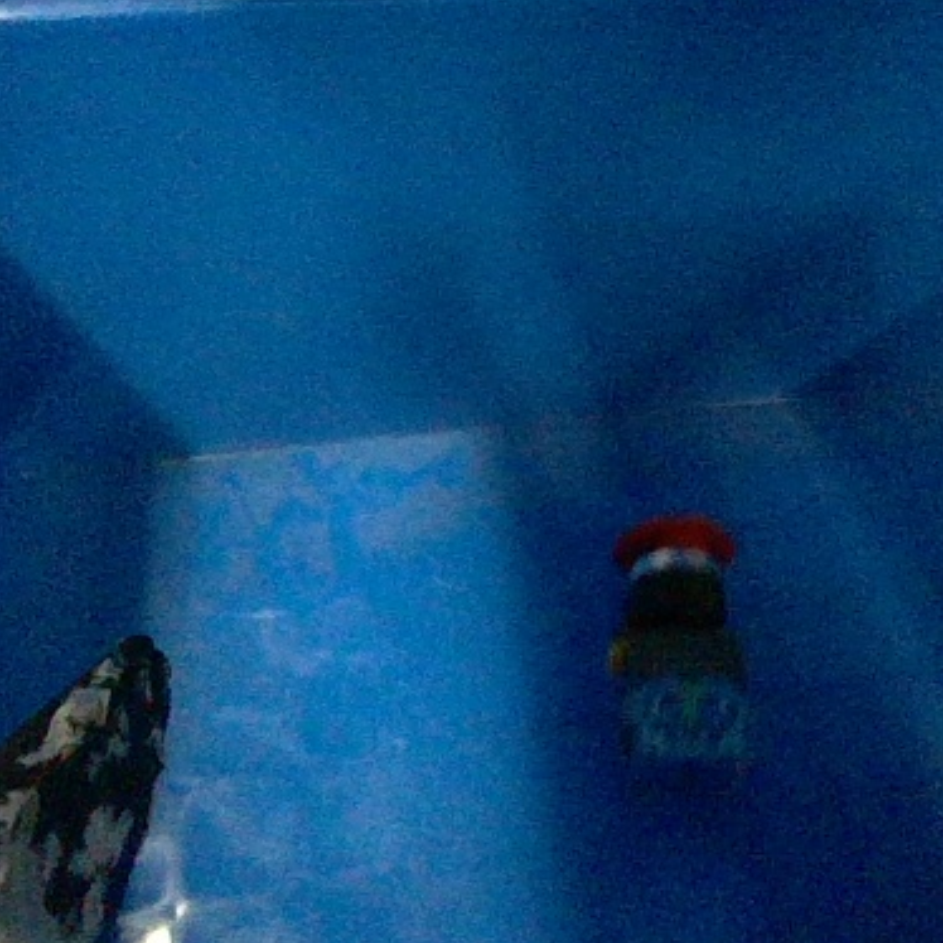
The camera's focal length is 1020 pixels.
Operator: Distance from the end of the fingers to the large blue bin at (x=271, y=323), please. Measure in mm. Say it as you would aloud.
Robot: Two hundred forty millimetres
